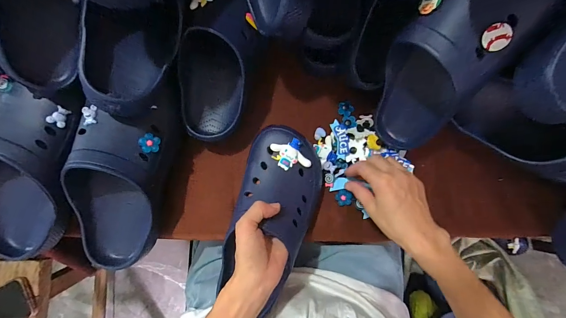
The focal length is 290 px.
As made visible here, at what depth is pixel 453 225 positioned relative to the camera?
0.463 meters

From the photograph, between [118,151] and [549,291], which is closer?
[118,151]

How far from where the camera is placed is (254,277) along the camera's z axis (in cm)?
31.2

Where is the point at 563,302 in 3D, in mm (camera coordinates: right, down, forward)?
(1017, 522, 1041)

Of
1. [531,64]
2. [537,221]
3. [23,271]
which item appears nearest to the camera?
[531,64]

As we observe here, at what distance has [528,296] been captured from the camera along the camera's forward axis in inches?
34.36

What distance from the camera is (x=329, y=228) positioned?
43.8cm

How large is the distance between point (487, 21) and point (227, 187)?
390 millimetres

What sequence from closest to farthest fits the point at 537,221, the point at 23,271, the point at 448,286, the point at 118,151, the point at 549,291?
the point at 448,286, the point at 118,151, the point at 537,221, the point at 23,271, the point at 549,291

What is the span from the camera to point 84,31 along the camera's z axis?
0.301 metres

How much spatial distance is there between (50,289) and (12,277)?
0.224ft

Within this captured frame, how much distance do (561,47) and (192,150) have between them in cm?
44.3

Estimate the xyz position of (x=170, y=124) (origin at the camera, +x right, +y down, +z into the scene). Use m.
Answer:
(-0.152, -0.047, 0.389)

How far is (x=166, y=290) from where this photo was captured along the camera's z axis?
41.73 inches

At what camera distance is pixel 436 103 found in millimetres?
369

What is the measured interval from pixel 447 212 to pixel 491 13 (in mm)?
297

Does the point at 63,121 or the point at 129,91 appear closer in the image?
the point at 129,91

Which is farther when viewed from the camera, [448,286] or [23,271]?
[23,271]

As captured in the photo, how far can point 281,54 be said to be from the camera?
1.524 ft

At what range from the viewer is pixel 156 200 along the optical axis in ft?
1.273

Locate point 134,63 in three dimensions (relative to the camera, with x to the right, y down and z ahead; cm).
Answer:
(-17.8, -11.4, 34.3)

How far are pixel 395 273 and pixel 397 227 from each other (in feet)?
0.823

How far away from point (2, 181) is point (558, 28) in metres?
0.676
